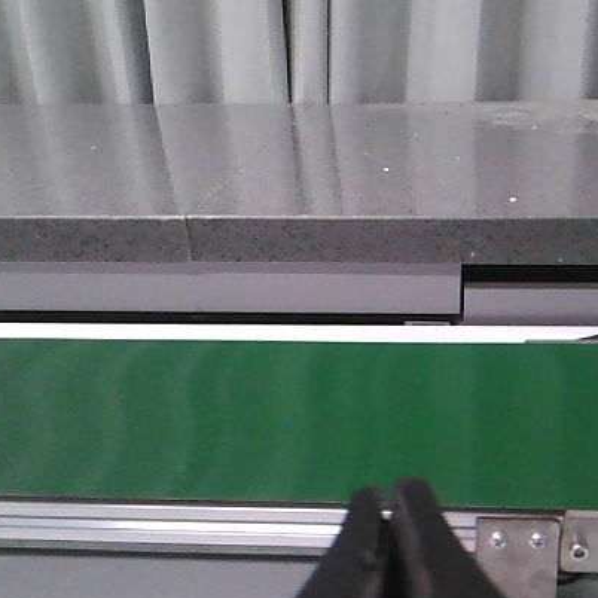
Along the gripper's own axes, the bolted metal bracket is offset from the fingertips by 5.0 cm right, 11.1 cm down and 14.9 cm forward.
